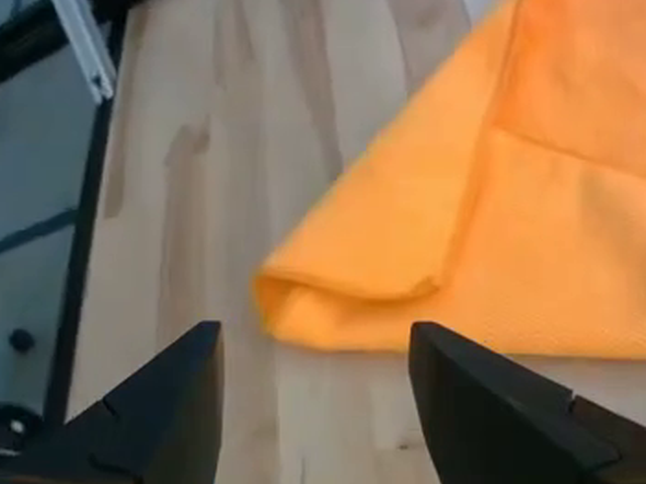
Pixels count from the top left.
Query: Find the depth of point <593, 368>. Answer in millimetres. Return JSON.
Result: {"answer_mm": 237}
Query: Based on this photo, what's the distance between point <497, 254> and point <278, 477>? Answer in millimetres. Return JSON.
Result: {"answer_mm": 140}
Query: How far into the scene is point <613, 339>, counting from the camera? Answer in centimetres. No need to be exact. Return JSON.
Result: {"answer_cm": 24}
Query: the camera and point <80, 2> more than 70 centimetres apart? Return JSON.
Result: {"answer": false}
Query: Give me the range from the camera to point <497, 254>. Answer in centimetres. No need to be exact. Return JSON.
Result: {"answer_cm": 27}
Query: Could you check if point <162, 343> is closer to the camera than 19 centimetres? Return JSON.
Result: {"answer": false}
